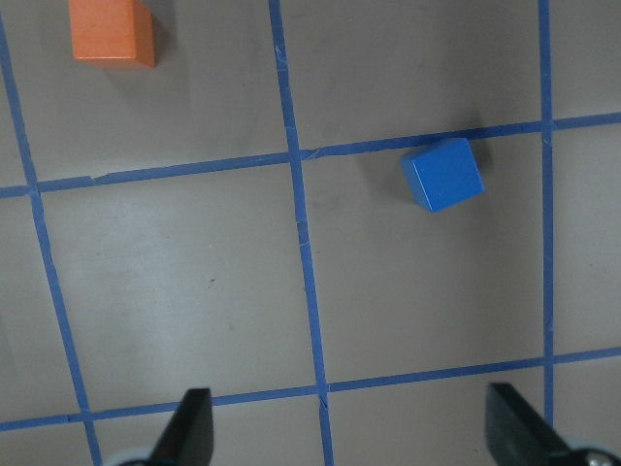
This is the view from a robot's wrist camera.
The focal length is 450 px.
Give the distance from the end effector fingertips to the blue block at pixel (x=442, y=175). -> 26.0 cm from the fingertips.
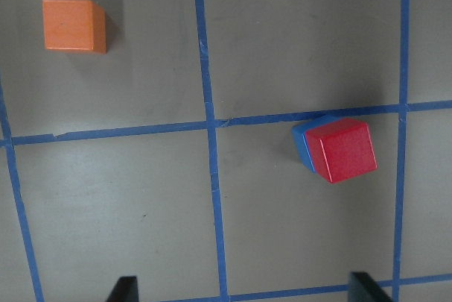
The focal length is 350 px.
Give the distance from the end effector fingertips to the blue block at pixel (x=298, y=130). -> 26.7 cm from the fingertips.
